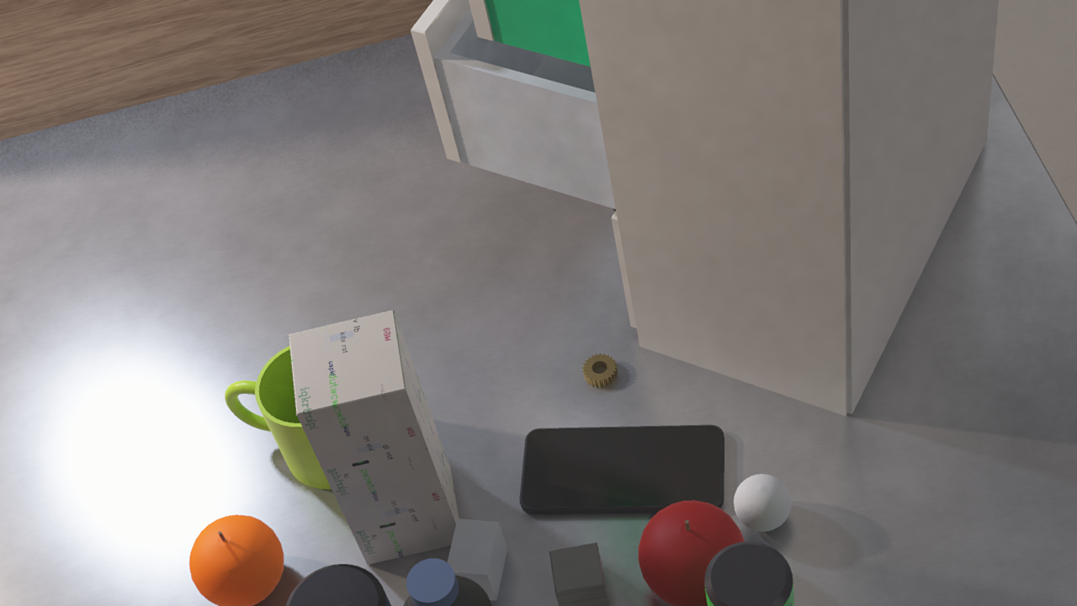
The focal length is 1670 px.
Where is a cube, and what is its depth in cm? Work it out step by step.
Position in the image: (579, 576)
Opposite edges: (554, 582), (604, 573)
Span in pixels = √((604 − 554)² + (582 − 573)²) = 51 px
Real span ≈ 3.4 cm
Depth = focal length × real span ÷ span in pixels = 1670 × 3.4 ÷ 51 = 111.3 cm
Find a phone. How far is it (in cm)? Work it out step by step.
Position in the image: (621, 469)
Opposite edges: (522, 470), (723, 468)
Span in pixels = √((723 − 522)² + (470 − 468)²) = 201 px
Real span ≈ 14.7 cm
Depth = focal length × real span ÷ span in pixels = 1670 × 14.7 ÷ 201 = 122.1 cm
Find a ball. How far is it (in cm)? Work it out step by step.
Position in the image: (762, 502)
Opposite edges: (762, 474), (762, 531)
Span in pixels = 531 − 474 = 57 px
Real span ≈ 3.9 cm
Depth = focal length × real span ÷ span in pixels = 1670 × 3.9 ÷ 57 = 114.3 cm
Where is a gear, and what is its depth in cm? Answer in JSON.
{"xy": [603, 376], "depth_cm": 126.8}
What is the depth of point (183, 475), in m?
1.281
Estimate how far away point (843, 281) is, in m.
1.101
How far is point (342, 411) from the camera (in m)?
1.062
